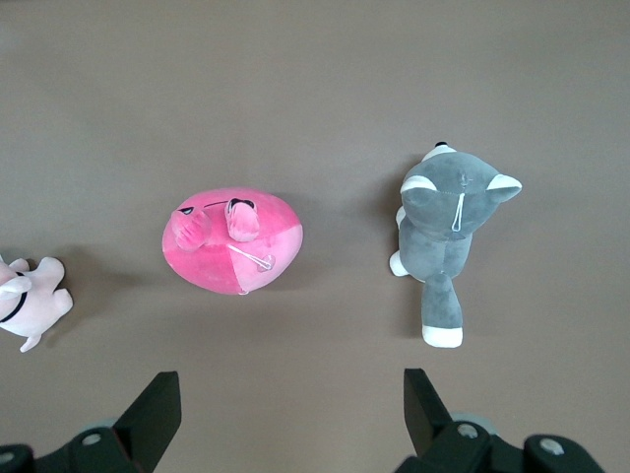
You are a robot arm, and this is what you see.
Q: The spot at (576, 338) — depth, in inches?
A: approx. 24.1 inches
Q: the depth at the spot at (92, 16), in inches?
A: approx. 23.2 inches
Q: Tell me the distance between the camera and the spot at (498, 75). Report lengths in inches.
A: approx. 23.1 inches
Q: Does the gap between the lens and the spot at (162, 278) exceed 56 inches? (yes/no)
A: no
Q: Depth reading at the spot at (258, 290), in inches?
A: approx. 24.3 inches
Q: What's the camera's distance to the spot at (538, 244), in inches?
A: approx. 23.7 inches
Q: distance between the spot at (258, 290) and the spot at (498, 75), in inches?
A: approx. 19.9 inches
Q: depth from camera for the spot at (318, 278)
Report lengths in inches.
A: approx. 24.2 inches
